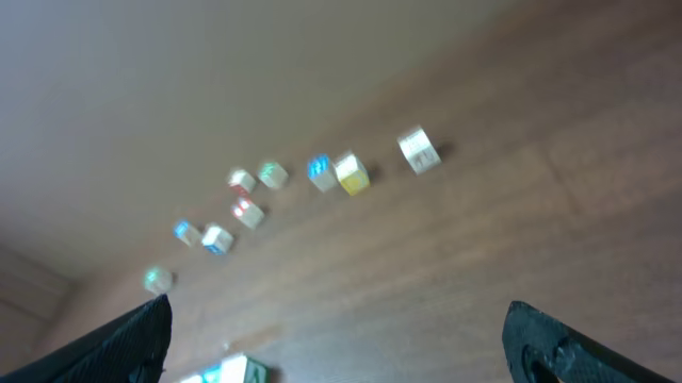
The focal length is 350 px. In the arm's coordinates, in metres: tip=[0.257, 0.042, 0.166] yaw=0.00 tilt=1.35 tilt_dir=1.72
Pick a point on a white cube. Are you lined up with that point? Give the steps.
White cube: pixel (418, 149)
Where the gripper would land if it went straight down: below the image
Error right in the image: about 0.004 m
Error up in the image: about 0.263 m
Image right, in the arm's axes = (cos(yaw), sin(yaw)) = (cos(0.00), sin(0.00)) = (1.000, 0.000)
Image up, in the arm's axes = (-sin(yaw), cos(yaw)) = (0.000, 1.000)
Move = error right * image right + error up * image up = 0.004 * (1.000, 0.000) + 0.263 * (0.000, 1.000) = (0.004, 0.263) m
Target = tip + move = (0.257, 0.042) + (0.004, 0.263) = (0.261, 0.305) m
Length of the move = sqrt(0.004^2 + 0.263^2) = 0.263 m
Lined up (within 0.02 m)? 0.263 >= 0.02, so no
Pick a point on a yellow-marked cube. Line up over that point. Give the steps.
Yellow-marked cube: pixel (352, 173)
Where the gripper would land if it went straight down: below the image
Error right in the image: about -0.080 m
Error up in the image: about 0.284 m
Image right, in the arm's axes = (cos(yaw), sin(yaw)) = (cos(0.00), sin(0.00)) = (1.000, 0.000)
Image up, in the arm's axes = (-sin(yaw), cos(yaw)) = (0.000, 1.000)
Move = error right * image right + error up * image up = -0.080 * (1.000, 0.000) + 0.284 * (0.000, 1.000) = (-0.080, 0.284) m
Target = tip + move = (0.257, 0.042) + (-0.080, 0.284) = (0.177, 0.326) m
Length of the move = sqrt((-0.080)^2 + 0.284^2) = 0.295 m
Lined up to begin with (within 0.02 m)? 0.295 >= 0.02, so no
